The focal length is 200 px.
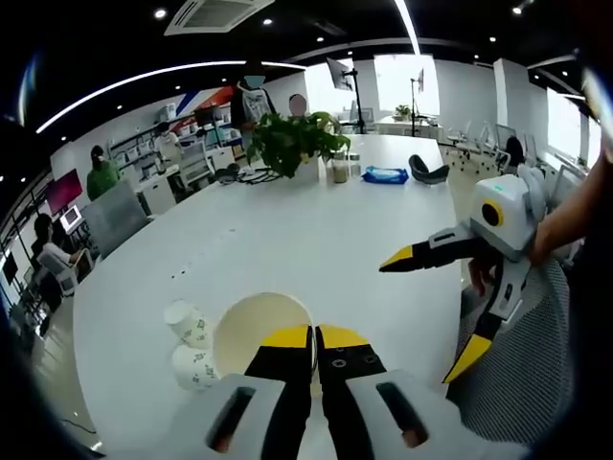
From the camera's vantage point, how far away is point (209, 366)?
19.0 centimetres

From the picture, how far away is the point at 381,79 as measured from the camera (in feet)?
13.318

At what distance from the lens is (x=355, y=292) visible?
0.336 meters

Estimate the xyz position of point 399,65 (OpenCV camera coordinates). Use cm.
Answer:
(228.0, -420.6, 355.8)

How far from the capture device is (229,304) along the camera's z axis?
34.8 centimetres

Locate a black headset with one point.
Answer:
(427, 172)

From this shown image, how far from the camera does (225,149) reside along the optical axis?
110.04 inches

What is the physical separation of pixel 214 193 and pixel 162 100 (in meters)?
5.116

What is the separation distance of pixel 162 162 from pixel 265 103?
2.670 m

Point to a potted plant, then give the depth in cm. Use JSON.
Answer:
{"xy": [290, 145], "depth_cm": 62.8}

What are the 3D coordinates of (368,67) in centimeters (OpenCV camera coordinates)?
(155.9, -441.9, 407.4)

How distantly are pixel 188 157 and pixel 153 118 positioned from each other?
2899 mm

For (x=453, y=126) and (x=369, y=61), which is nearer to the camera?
(x=453, y=126)

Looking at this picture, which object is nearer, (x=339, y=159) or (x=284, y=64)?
(x=339, y=159)

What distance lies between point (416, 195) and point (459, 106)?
5174mm

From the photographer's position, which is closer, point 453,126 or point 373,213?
point 373,213

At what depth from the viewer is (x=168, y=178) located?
7.381 ft

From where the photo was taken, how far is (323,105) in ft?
16.582

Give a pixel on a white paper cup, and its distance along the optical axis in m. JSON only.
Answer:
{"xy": [259, 329], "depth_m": 0.124}

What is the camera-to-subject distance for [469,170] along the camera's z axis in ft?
9.214
